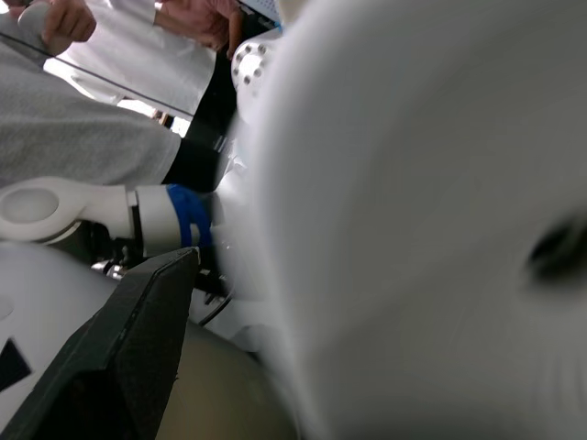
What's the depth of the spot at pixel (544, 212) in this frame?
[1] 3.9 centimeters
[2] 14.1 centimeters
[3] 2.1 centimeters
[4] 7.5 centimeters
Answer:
[4] 7.5 centimeters
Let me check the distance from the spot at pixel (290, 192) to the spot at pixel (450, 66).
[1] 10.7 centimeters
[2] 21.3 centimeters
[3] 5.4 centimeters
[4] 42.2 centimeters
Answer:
[3] 5.4 centimeters
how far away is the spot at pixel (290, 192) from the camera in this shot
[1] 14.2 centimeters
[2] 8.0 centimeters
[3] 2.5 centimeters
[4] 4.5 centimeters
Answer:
[2] 8.0 centimeters
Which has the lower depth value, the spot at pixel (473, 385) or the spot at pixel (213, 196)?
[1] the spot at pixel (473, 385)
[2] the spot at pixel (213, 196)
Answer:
[1] the spot at pixel (473, 385)
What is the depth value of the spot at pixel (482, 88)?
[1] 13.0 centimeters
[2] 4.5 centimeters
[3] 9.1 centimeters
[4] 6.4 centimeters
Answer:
[3] 9.1 centimeters
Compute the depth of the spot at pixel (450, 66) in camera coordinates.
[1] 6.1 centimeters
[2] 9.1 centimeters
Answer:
[2] 9.1 centimeters
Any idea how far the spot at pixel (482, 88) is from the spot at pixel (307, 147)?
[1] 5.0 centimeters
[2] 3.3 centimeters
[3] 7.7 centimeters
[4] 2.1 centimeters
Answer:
[1] 5.0 centimeters
